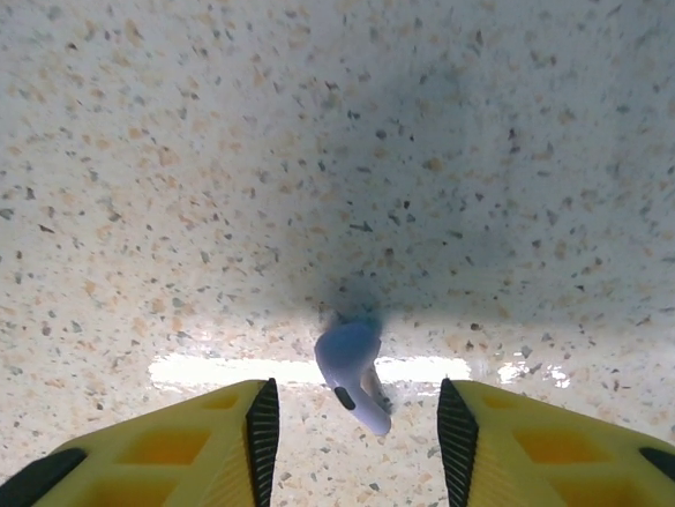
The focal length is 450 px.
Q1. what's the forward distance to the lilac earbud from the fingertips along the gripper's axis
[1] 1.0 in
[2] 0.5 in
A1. 2

